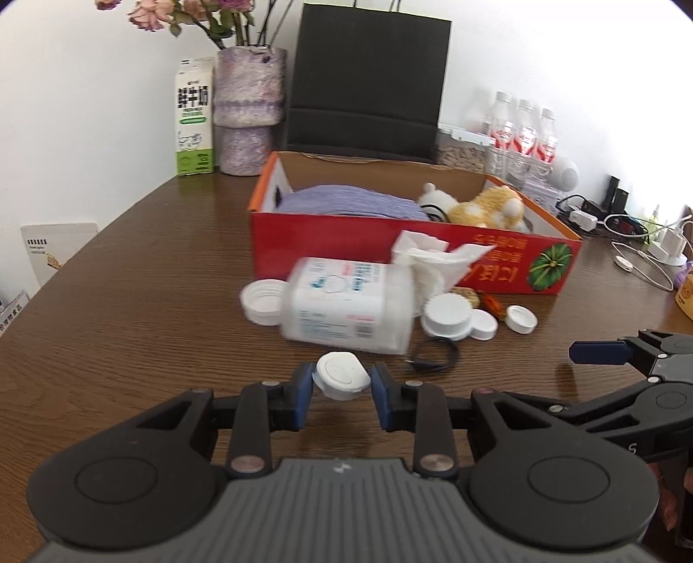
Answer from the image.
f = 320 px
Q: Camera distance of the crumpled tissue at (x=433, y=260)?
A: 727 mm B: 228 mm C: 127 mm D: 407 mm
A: B
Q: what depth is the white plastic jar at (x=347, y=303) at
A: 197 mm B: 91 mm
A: A
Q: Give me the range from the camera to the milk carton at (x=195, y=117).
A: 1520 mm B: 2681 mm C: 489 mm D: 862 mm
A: C
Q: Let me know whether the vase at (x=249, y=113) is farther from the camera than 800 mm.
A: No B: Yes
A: A
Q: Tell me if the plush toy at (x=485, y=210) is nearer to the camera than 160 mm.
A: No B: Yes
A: A
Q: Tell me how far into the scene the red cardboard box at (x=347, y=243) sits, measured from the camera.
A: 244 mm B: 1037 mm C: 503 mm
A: A
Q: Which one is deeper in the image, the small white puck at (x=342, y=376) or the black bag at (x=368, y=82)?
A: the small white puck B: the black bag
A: B
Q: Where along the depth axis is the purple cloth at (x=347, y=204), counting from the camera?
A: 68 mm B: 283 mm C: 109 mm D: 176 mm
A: B
